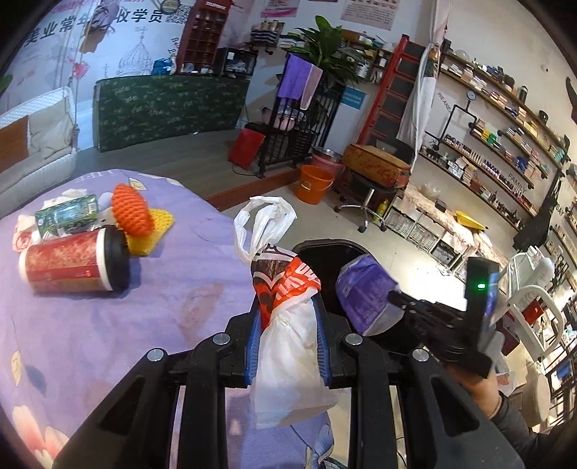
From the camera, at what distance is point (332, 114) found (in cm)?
205.4

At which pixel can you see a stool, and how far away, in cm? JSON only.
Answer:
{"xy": [364, 206], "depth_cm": 183.4}

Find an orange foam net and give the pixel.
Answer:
(132,211)

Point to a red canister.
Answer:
(69, 262)

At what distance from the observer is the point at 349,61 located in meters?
1.591

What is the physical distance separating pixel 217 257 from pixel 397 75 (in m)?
2.183

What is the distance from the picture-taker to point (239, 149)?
169.7 centimetres

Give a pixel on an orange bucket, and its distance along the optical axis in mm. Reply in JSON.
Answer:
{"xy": [314, 184], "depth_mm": 1727}

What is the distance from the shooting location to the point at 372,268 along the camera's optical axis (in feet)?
1.155

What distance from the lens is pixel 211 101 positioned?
2.104 m

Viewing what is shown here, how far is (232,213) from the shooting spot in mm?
1453

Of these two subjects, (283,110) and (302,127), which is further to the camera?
(302,127)

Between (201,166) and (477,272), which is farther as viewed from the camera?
(201,166)

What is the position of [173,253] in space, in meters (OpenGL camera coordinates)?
(-0.161, -0.016, -0.276)

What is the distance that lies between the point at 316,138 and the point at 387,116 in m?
0.752

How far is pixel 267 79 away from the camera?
2229 mm

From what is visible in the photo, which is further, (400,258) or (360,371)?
(400,258)

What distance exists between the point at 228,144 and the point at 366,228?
1.629 meters

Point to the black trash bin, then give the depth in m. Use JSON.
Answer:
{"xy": [321, 253], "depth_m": 0.467}

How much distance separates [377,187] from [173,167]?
5.103 feet

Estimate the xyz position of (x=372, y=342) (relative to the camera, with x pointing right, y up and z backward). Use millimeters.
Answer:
(32, -38, -74)

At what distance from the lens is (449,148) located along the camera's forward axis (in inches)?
59.57

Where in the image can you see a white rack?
(537,318)
